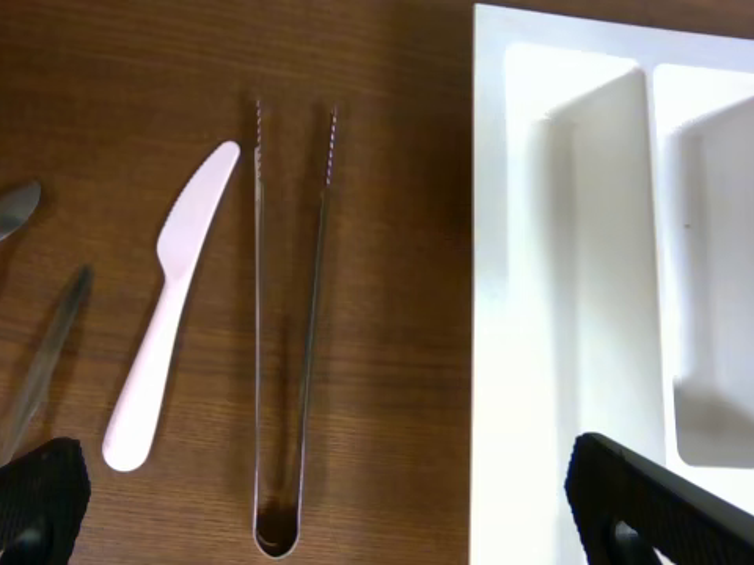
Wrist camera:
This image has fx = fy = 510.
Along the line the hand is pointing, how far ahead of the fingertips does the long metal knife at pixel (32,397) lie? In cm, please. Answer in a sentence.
For the fingertips to be even with the long metal knife at pixel (32,397), the arm must advance 12.2 cm.

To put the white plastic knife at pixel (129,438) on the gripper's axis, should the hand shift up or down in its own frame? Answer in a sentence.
To aim directly at the white plastic knife at pixel (129,438), the end effector must shift, in its own frame, down.

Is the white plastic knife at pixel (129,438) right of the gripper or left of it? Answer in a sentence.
Aligning the TCP with the white plastic knife at pixel (129,438) requires a shift to the left.

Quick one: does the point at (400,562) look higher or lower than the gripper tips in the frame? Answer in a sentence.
In the frame, the point at (400,562) appears lower than the gripper tips.

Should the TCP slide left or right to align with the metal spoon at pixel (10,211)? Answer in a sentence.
Relative to the gripper, the metal spoon at pixel (10,211) is on the left.

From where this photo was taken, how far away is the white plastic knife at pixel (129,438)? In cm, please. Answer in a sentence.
Relative to the camera, the white plastic knife at pixel (129,438) sits at a depth of 24.0 cm.

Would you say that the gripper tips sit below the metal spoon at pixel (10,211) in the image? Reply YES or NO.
YES.

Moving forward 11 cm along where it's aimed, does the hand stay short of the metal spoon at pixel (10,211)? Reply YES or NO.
YES.

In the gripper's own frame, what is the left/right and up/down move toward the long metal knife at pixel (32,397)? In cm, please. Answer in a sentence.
Aligning the claw with the long metal knife at pixel (32,397) in the tool frame takes 14.2 cm to the left and 8.3 cm down.

